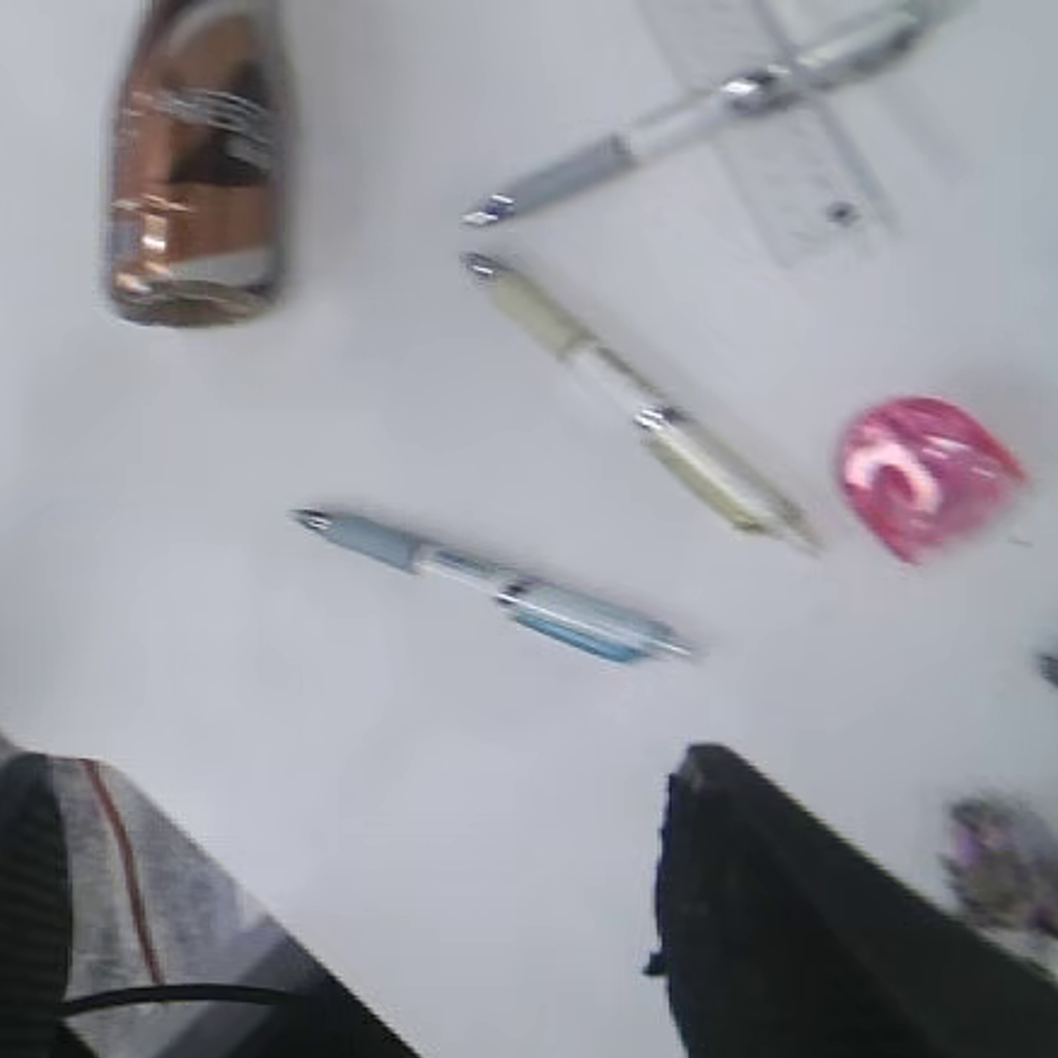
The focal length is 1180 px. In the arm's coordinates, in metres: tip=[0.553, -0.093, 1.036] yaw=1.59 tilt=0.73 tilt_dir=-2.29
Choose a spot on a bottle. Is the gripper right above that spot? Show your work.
Bottle: at (196, 170)
Going straight down, the gripper lands at: (829, 652)
Offset right in the image: about -0.188 m
Offset up in the image: about 0.157 m
Image right, in the arm's axes = (cos(yaw), sin(yaw)) = (cos(1.59), sin(1.59)) = (-0.019, 1.000)
Image up, in the arm's axes = (-sin(yaw), cos(yaw)) = (-1.000, -0.019)
Move = offset right * image right + offset up * image up = -0.188 * (-0.019, 1.000) + 0.157 * (-1.000, -0.019) = (-0.153, -0.191) m
New position = tip + move = (0.553, -0.093) + (-0.153, -0.191) = (0.400, -0.284) m
Distance to move = sqrt((-0.153)^2 + (-0.191)^2) = 0.245 m
Lined up (within 0.02 m)? 0.245 >= 0.02, so no
